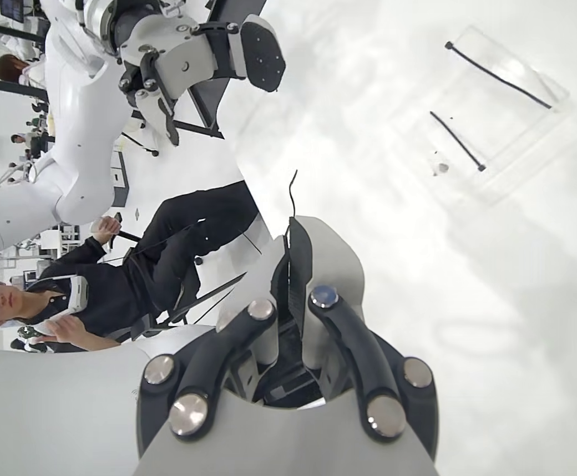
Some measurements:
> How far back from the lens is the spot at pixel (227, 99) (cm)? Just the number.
50.1
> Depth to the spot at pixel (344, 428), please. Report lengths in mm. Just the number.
59
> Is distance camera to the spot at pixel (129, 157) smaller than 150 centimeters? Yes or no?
No.
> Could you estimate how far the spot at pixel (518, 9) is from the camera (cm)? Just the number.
18.1
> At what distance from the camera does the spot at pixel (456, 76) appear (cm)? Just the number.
22.3
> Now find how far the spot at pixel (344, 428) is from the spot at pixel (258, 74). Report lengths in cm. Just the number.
26.1
